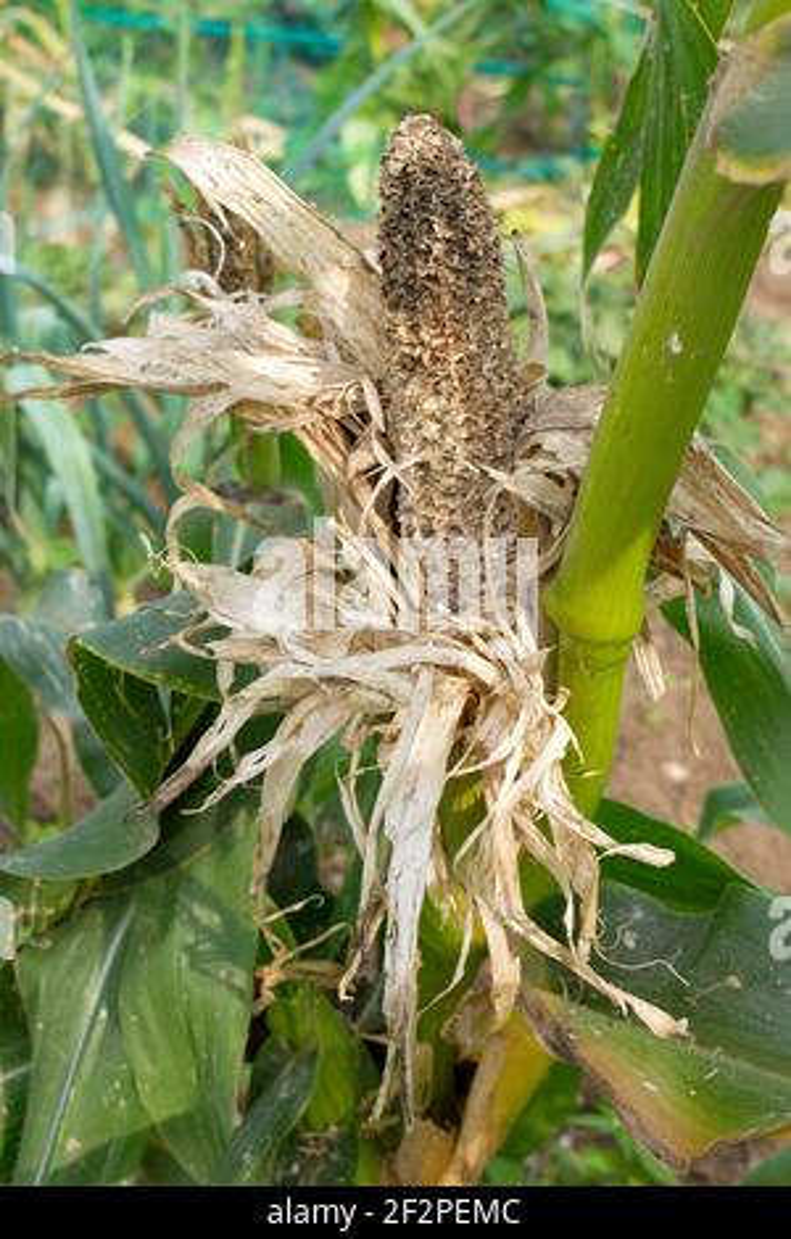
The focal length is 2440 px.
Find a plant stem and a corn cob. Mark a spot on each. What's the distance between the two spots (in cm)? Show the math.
Plant stem: pixel (647, 444), depth: about 73.0 cm
Corn cob: pixel (444, 338), depth: about 80.9 cm
Gap in the image plane: about 7.2 cm
Depth gap = 80.9 - 73.0 = 7.9 cm
Total distance = sqrt(gap in the image plane^2 + depth gap^2) = sqrt(7.2^2 + 7.9^2) = 10.7 cm
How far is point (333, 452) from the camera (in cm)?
85.8
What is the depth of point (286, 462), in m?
1.15
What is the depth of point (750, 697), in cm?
94.8
